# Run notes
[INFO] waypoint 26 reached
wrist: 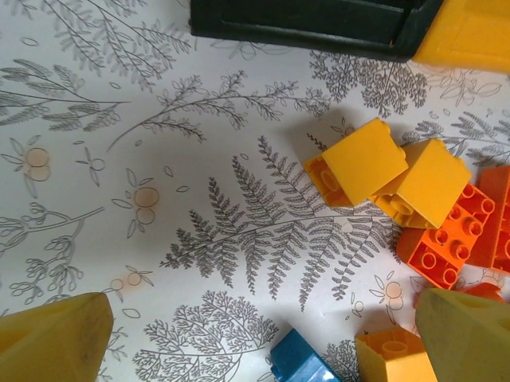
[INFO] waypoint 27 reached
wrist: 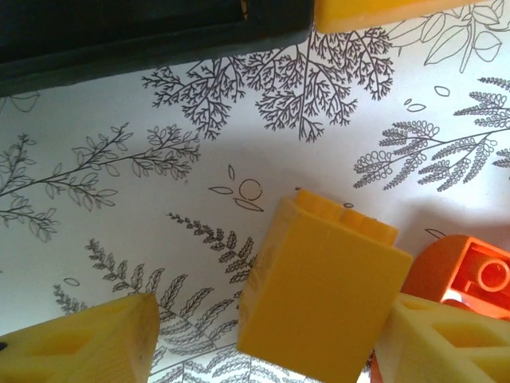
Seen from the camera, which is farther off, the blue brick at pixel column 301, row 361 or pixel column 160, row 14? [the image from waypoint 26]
That would be pixel column 160, row 14.

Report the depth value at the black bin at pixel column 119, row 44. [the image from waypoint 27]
Its depth is about 2.7 in.

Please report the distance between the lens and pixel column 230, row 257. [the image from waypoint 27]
Somewhere near 4.2 in.

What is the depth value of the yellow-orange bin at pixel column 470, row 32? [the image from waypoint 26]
The camera is 6.3 in from the yellow-orange bin at pixel column 470, row 32.

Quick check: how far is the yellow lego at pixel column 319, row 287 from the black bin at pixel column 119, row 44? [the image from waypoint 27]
I'd say 2.8 in.

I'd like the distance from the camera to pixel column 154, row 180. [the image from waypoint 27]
It's roughly 4.0 in from the lens.

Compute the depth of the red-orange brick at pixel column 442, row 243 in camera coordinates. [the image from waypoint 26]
Roughly 6.7 in from the viewpoint.

